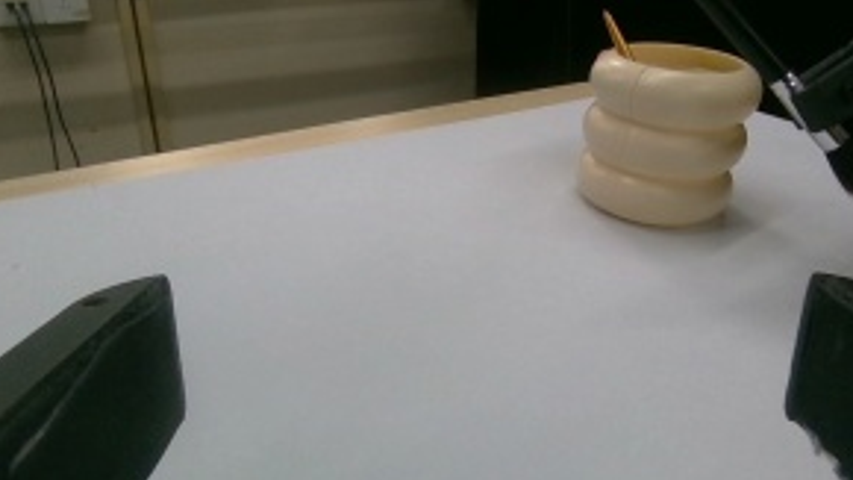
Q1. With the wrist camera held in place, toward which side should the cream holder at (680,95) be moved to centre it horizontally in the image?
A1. left

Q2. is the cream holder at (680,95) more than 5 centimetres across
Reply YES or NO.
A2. YES

